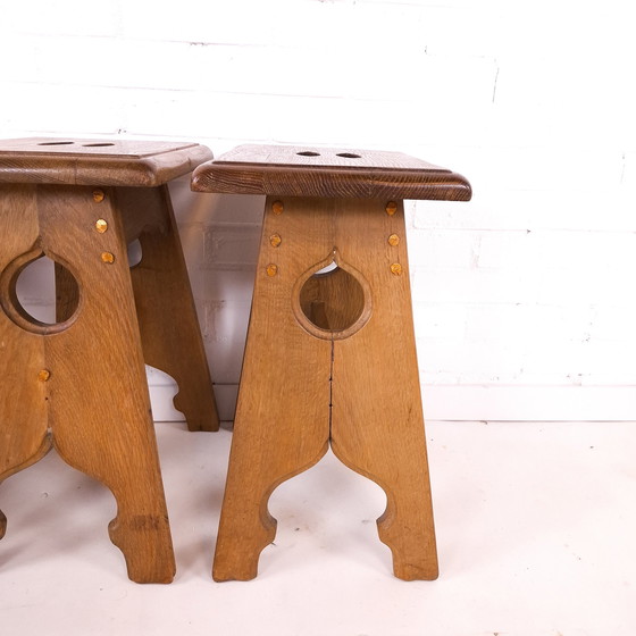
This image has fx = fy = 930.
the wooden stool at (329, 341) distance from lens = 999 millimeters
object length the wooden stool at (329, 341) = 465 millimeters
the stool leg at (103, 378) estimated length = 424 millimeters
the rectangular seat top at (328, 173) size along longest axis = 271 millimeters
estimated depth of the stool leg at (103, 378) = 997 millimeters
